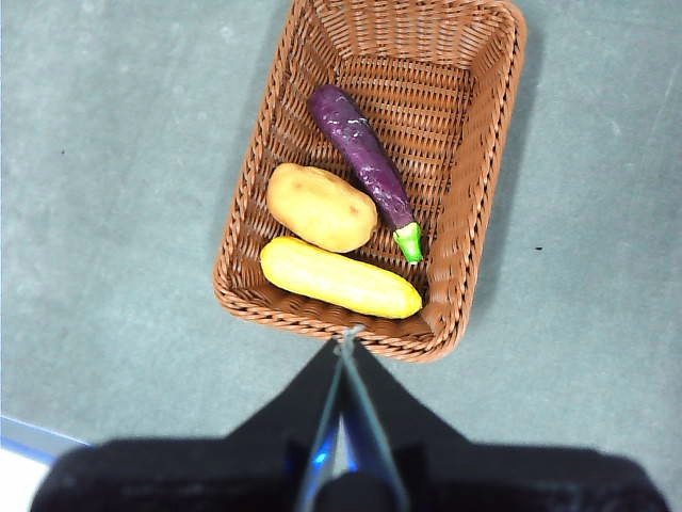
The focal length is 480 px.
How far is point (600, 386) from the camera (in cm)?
37.5
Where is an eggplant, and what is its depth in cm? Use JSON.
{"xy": [362, 159], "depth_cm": 38.0}
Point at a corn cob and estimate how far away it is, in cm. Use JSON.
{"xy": [341, 277], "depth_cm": 36.5}
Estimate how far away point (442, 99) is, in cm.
43.0
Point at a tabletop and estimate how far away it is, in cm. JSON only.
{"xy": [106, 213], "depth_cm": 45.9}
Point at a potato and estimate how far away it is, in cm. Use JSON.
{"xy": [321, 206], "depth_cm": 35.8}
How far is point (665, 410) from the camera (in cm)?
36.6
